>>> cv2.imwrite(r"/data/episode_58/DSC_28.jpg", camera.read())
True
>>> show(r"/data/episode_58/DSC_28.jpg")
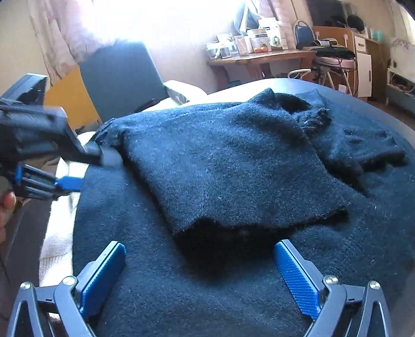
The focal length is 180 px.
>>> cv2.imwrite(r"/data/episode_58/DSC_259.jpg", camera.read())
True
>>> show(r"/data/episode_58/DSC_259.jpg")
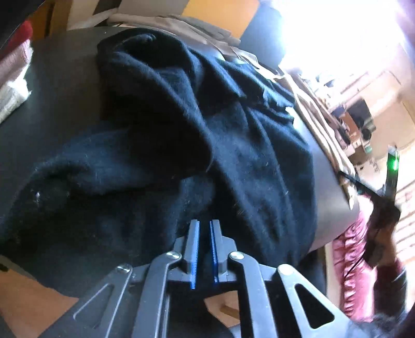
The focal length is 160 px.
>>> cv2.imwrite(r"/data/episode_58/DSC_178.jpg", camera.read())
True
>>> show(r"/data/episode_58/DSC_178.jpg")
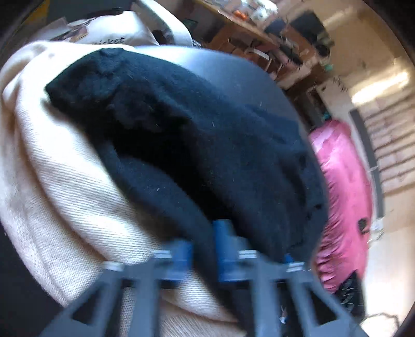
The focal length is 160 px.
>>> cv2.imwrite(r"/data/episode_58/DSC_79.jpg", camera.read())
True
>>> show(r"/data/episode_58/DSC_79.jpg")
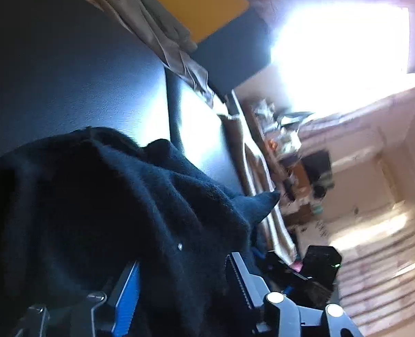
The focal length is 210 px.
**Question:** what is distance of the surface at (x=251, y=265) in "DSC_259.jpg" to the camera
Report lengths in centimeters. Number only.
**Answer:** 7.0

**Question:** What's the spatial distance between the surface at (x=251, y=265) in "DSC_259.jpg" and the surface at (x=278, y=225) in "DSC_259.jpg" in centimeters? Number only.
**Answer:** 12.0

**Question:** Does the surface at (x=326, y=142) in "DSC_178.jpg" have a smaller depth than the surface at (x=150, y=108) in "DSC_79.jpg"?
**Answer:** no

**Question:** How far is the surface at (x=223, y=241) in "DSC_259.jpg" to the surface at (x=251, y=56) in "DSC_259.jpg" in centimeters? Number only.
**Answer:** 99.2

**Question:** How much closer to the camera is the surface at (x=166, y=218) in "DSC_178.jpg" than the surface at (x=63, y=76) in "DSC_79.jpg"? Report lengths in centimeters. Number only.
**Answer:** 7.0

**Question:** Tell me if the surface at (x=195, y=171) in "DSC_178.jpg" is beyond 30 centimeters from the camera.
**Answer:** no

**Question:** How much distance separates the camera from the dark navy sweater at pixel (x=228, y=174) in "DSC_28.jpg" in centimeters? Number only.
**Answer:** 14.1

